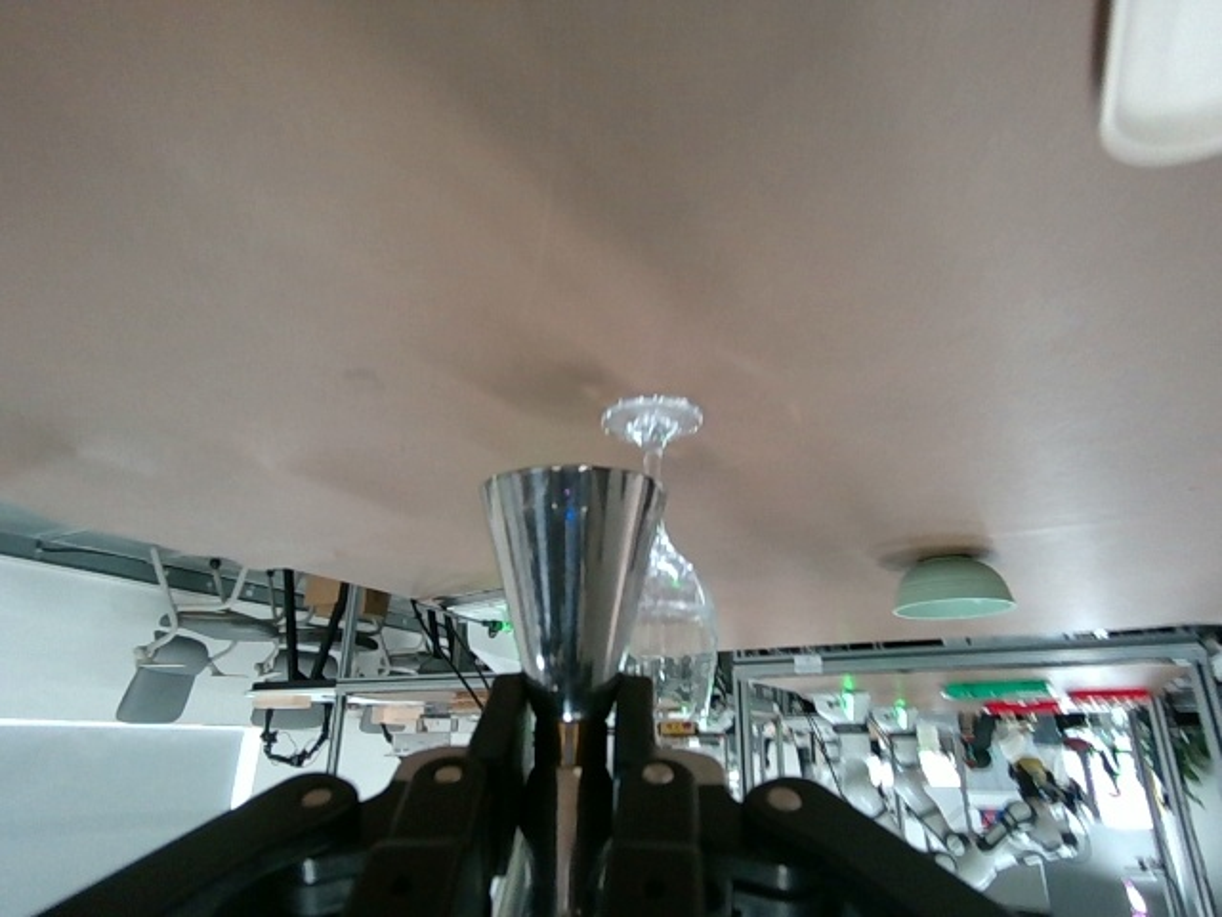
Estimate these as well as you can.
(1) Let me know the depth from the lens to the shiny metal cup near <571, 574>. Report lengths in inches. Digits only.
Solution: 5.6
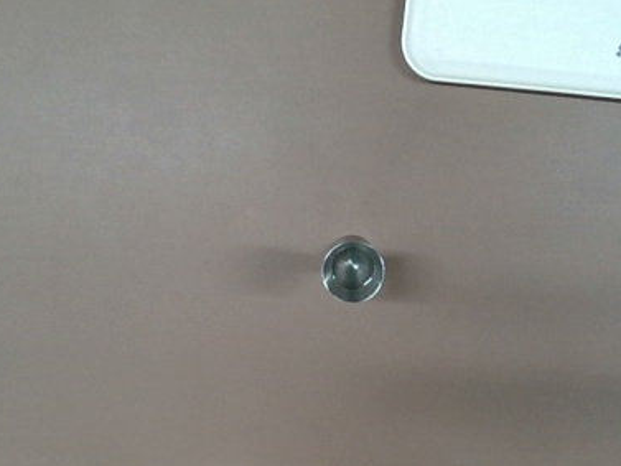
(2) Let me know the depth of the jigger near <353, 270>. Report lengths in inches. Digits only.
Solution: 19.0
